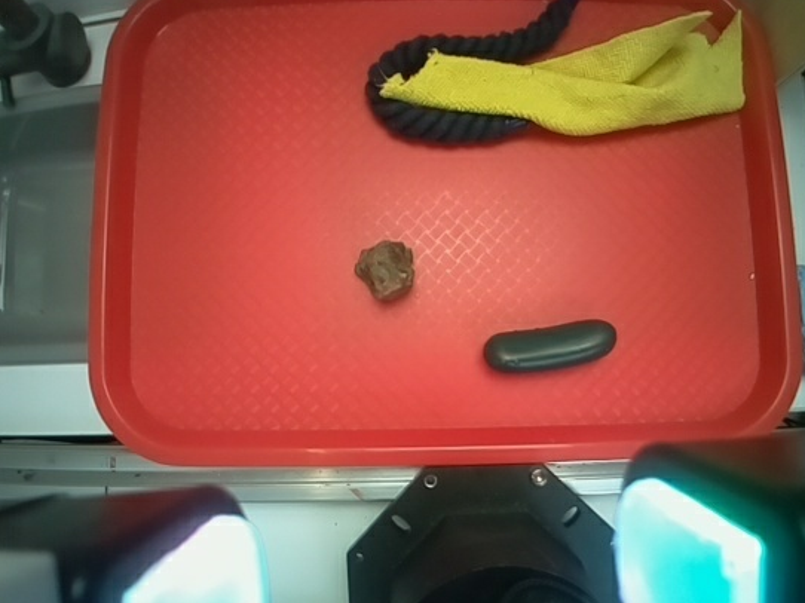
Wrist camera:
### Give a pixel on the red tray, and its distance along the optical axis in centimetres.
(230, 204), 29.0 centimeters

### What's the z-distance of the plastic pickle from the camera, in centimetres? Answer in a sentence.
The depth is 27.1 centimeters.

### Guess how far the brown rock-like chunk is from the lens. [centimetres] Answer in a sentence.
The camera is 26.5 centimeters from the brown rock-like chunk.

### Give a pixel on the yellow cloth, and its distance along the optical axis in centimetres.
(590, 85), 27.8 centimeters

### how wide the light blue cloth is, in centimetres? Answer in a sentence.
I don't see any light blue cloth in this image.

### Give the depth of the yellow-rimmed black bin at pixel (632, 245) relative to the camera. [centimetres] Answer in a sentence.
I'd need a view that shows the yellow-rimmed black bin, and this one doesn't.

